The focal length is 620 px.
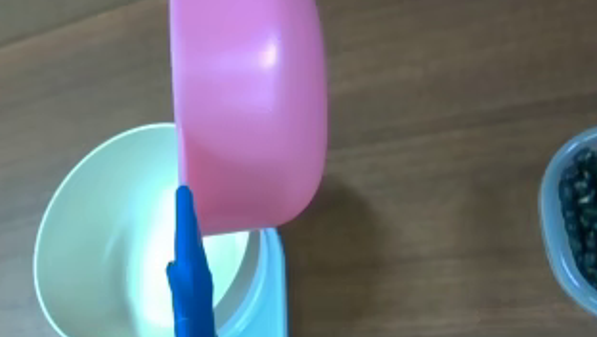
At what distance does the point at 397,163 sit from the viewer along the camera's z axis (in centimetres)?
48.6

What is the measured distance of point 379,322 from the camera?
0.434m

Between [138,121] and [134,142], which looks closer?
[134,142]

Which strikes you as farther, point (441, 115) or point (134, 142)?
point (441, 115)

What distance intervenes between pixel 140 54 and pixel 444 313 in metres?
0.391

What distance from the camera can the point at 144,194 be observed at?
47.4 centimetres

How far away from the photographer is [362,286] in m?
0.450

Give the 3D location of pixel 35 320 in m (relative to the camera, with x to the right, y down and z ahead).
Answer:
(-0.235, 0.136, 0.521)

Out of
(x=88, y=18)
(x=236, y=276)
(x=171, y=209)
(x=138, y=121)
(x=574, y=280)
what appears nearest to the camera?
(x=574, y=280)

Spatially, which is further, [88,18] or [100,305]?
[88,18]

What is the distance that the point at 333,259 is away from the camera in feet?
1.526

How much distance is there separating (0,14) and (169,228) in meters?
0.377

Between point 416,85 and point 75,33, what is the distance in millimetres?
387

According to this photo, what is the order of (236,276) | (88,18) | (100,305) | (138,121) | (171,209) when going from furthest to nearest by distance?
(88,18)
(138,121)
(171,209)
(100,305)
(236,276)

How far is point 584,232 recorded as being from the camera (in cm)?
35.3

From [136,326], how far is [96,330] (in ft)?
0.128

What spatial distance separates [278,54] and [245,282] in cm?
28.6

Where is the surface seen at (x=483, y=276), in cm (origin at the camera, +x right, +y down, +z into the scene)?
(12.1, 7.3, 42.9)

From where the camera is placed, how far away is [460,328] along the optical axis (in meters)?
0.418

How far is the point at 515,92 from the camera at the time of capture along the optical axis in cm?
48.4

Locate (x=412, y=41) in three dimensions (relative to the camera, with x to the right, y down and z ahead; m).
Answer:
(0.090, -0.103, 0.532)

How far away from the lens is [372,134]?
1.652 feet

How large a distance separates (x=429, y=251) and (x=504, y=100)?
0.420ft
